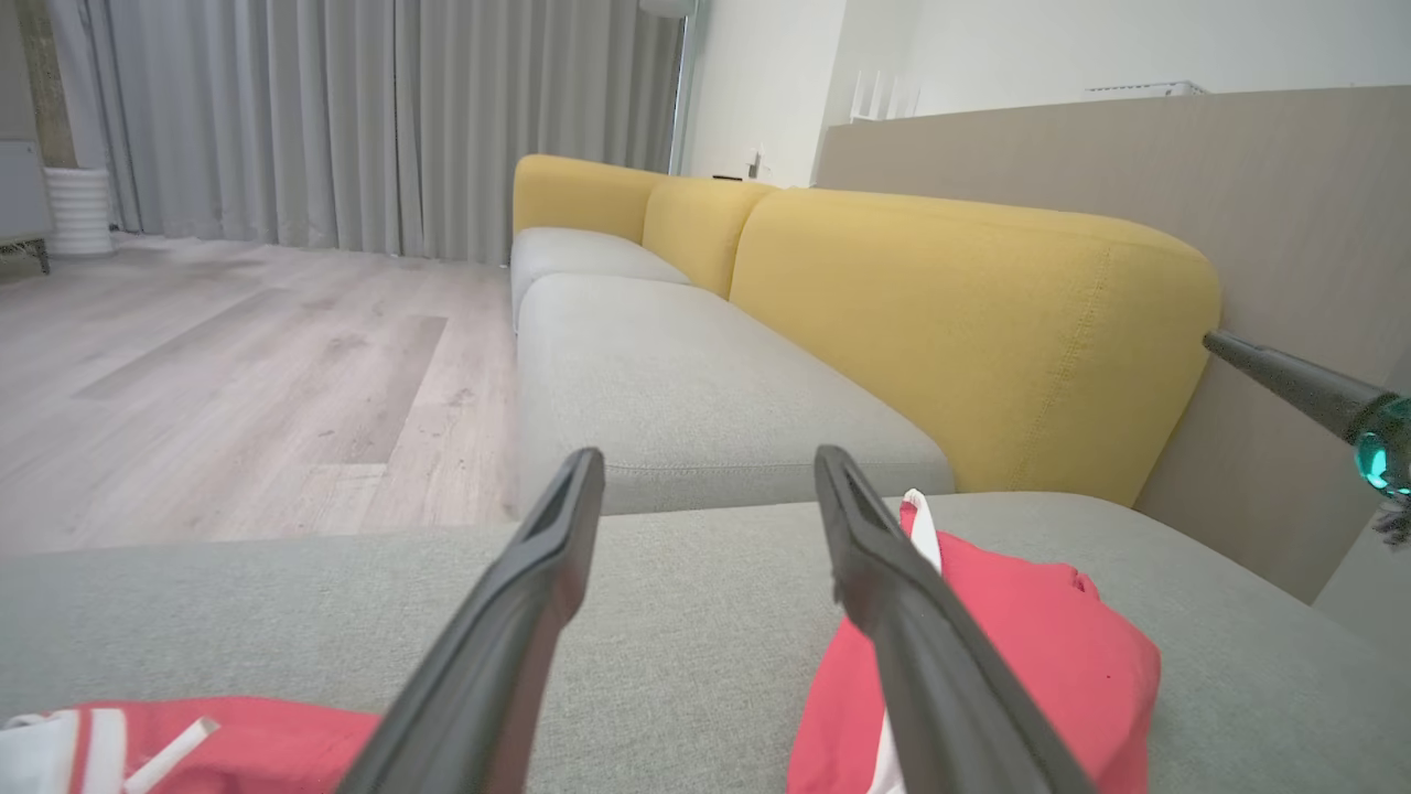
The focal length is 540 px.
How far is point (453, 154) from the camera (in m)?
3.022
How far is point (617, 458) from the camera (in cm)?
59.7
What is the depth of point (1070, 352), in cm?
67.5
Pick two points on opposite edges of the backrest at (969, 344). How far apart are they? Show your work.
Actual size ≈ 44.4 cm
Edge pixels: (955, 477), (985, 204)
Size in the image = √((985 - 955)² + (477 - 204)²) = 275 px
